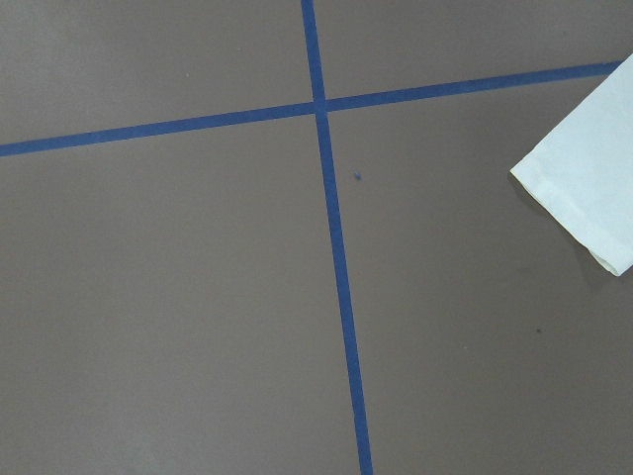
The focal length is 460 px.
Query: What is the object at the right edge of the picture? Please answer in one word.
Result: Cloth
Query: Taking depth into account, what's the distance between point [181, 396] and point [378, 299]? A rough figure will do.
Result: Roughly 183 mm
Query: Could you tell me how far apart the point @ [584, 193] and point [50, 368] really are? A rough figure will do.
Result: Roughly 464 mm
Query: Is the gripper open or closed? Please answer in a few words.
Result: No gripper is visible.
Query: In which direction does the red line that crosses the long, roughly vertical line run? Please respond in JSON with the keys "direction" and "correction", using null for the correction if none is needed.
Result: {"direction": "roughly horizontal, rising slightly towards the right", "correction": "The line is blue, not red."}
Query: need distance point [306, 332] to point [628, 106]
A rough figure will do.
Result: Roughly 319 mm
